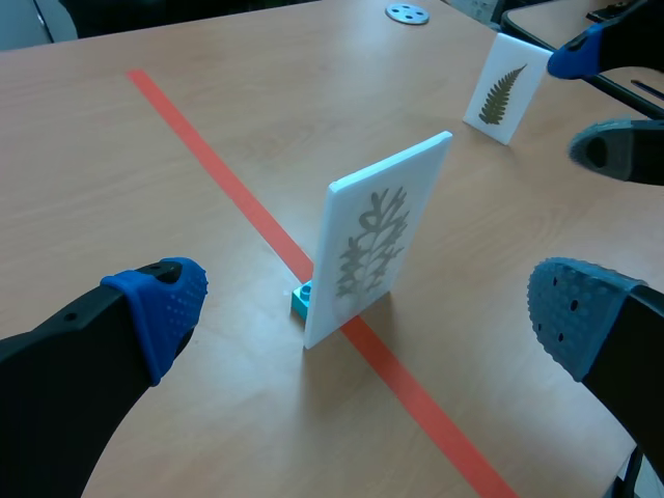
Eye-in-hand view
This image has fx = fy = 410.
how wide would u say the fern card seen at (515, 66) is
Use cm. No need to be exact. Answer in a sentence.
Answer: Edge to edge, the fern card seen at (515, 66) spans 6 cm.
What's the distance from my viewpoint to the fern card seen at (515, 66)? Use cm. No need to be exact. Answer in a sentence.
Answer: The z-distance from the camera to the fern card seen at (515, 66) is 44 cm.
